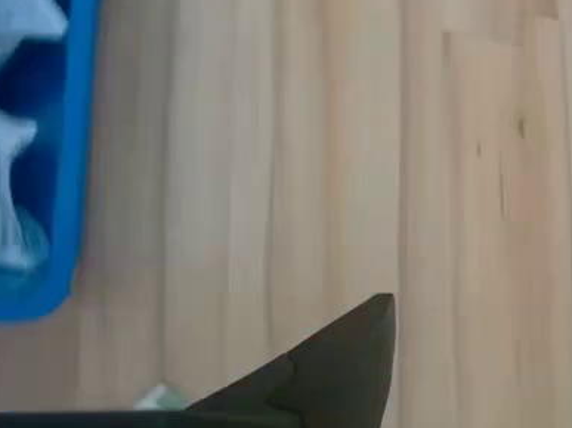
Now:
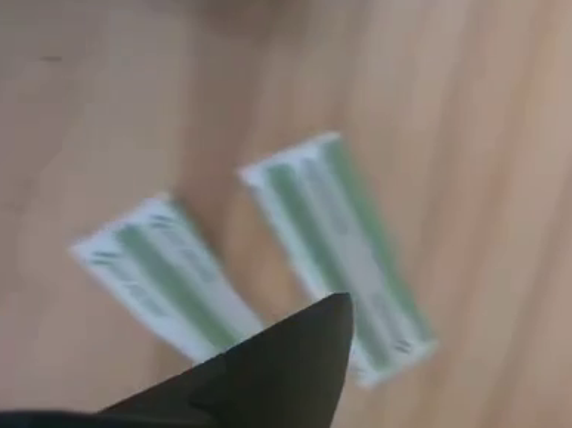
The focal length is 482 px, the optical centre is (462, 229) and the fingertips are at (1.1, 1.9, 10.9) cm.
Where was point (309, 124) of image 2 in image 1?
[137, 390]
